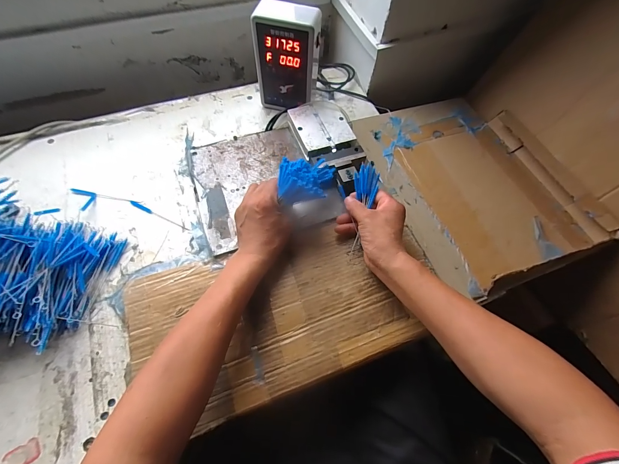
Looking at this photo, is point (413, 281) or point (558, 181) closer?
point (413, 281)

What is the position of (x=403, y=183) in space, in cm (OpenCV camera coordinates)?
(17.3, -9.0, 53.4)

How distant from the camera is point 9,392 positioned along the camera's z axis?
0.360 m

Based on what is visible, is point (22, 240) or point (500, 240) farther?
point (500, 240)

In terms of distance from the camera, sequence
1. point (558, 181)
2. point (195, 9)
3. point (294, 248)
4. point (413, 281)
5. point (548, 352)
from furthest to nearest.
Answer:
point (195, 9), point (558, 181), point (294, 248), point (413, 281), point (548, 352)

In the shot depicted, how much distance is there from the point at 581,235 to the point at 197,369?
638 mm

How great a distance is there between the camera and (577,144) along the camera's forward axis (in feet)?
1.781

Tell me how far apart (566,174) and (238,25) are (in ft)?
2.418

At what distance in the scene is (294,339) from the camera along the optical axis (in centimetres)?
40.5

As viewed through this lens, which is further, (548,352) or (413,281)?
(413,281)

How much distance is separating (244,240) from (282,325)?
131 millimetres

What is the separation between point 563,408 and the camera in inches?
10.01

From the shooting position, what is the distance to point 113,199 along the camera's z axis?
1.635ft

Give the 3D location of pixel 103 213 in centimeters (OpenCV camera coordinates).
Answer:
(-34.3, -3.1, 47.8)

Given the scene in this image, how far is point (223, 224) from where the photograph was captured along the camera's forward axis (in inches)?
18.50

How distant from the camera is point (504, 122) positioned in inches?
23.65

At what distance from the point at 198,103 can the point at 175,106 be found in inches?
1.88

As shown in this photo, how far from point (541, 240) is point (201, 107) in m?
0.689

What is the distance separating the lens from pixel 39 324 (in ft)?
1.170

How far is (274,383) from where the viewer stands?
37.8 centimetres

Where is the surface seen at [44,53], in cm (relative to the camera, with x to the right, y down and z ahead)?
(-52.5, -35.4, 56.1)

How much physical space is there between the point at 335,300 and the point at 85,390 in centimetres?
34.0

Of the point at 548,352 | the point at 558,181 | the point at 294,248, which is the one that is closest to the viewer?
the point at 548,352
